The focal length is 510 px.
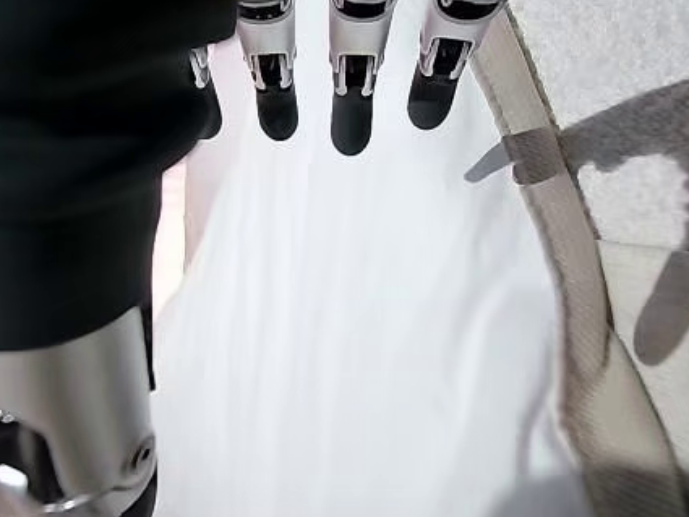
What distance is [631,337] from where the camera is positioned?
231 mm

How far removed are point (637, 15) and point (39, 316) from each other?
251mm

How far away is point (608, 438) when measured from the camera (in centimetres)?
22.4

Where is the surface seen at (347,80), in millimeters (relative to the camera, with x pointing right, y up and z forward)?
(1, 56, 164)

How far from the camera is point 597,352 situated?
23.4 centimetres

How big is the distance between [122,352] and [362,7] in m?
0.109

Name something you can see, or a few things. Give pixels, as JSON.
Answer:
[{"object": "beige mattress edging", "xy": [599, 388]}]

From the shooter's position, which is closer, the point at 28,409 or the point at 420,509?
the point at 28,409

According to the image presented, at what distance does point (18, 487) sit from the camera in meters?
0.078

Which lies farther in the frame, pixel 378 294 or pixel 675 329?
pixel 378 294

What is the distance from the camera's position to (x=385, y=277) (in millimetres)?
341

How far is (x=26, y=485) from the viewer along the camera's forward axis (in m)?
0.078

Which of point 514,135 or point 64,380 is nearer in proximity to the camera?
point 64,380

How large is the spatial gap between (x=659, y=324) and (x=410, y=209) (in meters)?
0.141

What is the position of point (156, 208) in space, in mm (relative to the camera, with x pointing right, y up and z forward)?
(-26, 7, 69)

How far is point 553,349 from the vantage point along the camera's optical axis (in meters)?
0.239

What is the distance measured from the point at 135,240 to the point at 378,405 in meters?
0.288

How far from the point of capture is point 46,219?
55 mm
